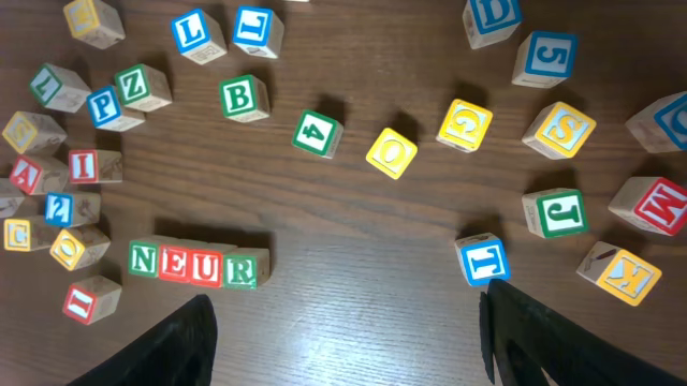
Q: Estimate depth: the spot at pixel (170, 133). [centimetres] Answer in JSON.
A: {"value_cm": 32.9}
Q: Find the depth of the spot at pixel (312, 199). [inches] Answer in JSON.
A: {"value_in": 12.1}
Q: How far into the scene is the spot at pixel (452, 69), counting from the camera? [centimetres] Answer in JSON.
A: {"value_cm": 28.1}
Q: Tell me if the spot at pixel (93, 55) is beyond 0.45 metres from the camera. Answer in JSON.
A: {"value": false}
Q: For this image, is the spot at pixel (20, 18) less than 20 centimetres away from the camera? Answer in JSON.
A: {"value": false}
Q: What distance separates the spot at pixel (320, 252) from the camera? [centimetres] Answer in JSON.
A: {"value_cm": 30.7}
